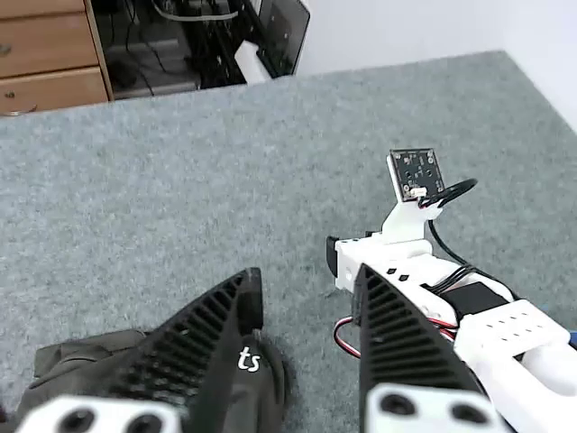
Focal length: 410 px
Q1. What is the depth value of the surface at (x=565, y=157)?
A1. 58.6 cm.

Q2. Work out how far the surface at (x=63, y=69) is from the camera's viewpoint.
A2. 119.2 cm.

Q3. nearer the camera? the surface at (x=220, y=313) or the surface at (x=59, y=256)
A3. The surface at (x=220, y=313).

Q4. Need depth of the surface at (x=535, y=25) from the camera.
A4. 64.7 cm.

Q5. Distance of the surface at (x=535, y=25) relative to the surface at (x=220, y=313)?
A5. 75.6 cm.

